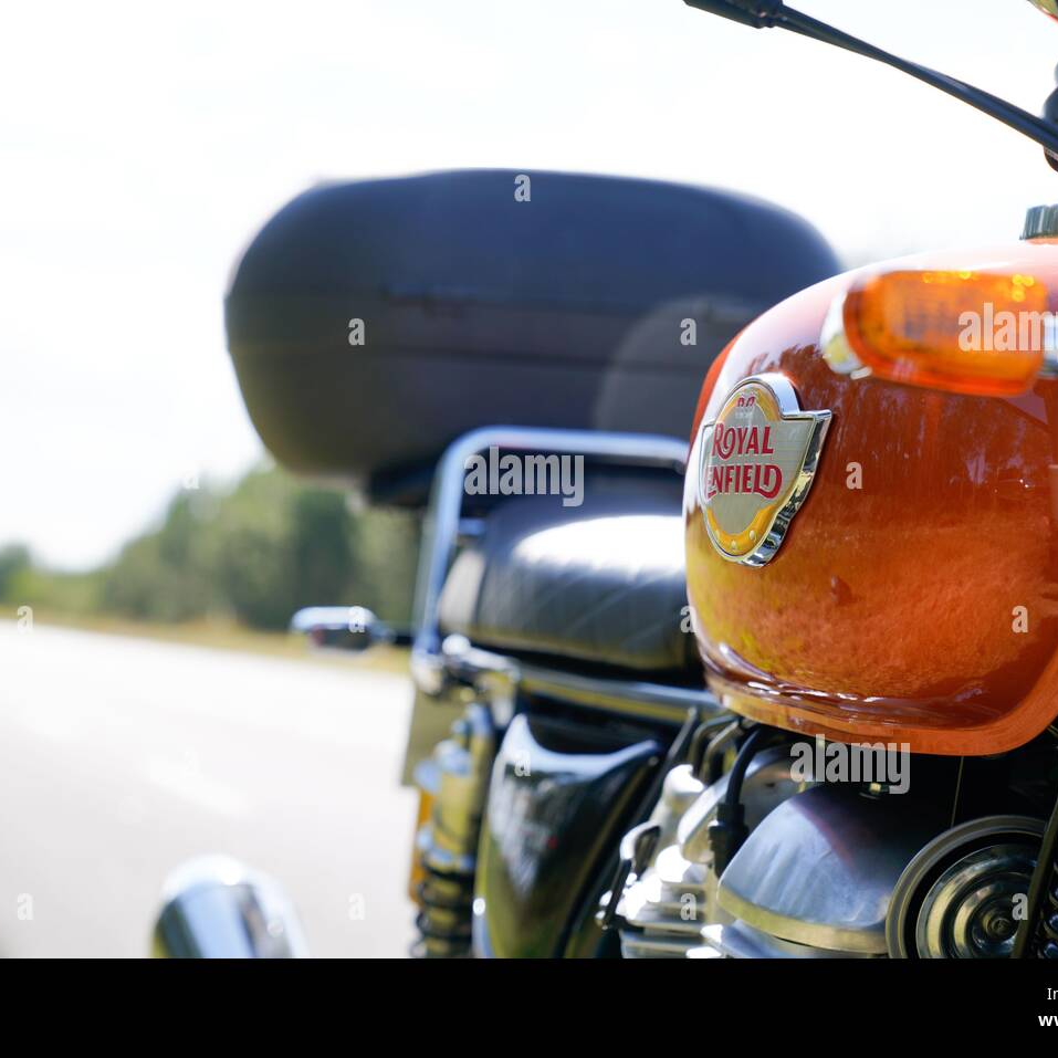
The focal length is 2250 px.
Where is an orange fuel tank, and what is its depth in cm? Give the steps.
Position in the image: (910, 545)
Edges: (883, 739), (953, 252)
Span in pixels = √((953 - 883)² + (739 - 252)²) = 492 px
Actual span ≈ 21.1 cm
Distance = focal length × actual span / span in pixels = 2250 × 21.1 / 492 = 96.5 cm
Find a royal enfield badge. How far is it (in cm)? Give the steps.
Position in the image: (757, 468)
Edges: (735, 561), (778, 376)
Span in pixels = √((778 - 735)² + (561 - 376)²) = 190 px
Actual span ≈ 8.6 cm
Distance = focal length × actual span / span in pixels = 2250 × 8.6 / 190 = 101.8 cm
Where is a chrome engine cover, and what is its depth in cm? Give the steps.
Position in the image: (824, 875)
Edges: (716, 943), (932, 805)
Span in pixels = √((932 - 716)² + (943 - 805)²) = 256 px
Actual span ≈ 11.6 cm
Distance = focal length × actual span / span in pixels = 2250 × 11.6 / 256 = 102.0 cm
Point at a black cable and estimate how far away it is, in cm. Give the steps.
Position in the image: (734, 805)
Edges: (715, 876), (757, 726)
Span in pixels = √((757 - 715)² + (876 - 726)²) = 156 px
Actual span ≈ 7.6 cm
Distance = focal length × actual span / span in pixels = 2250 × 7.6 / 156 = 109.6 cm
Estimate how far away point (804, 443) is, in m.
0.99
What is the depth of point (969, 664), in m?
0.96
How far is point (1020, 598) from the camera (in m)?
0.94
